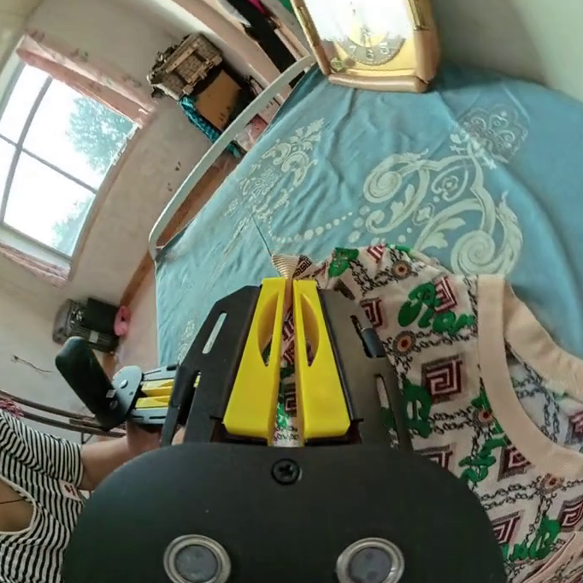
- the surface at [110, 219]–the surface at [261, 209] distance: 3.28 meters
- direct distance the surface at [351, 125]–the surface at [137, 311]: 3.81 meters
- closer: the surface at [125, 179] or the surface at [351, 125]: The surface at [351, 125]
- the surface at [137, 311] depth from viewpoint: 3.24 meters
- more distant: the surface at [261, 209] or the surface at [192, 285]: The surface at [192, 285]
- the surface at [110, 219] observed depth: 2.65 meters
